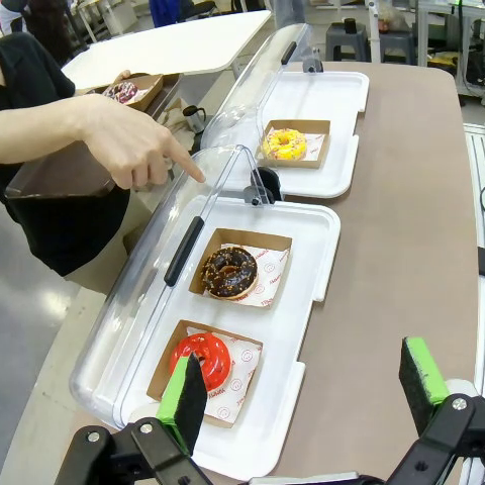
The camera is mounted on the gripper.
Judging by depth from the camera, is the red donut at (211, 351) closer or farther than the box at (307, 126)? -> Closer
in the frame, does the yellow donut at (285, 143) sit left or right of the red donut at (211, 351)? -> Right
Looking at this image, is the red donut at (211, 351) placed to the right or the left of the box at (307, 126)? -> Left
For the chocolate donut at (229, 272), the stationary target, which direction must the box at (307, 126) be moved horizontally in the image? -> Left
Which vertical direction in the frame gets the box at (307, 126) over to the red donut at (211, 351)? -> Down
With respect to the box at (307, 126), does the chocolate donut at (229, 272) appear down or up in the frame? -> Down
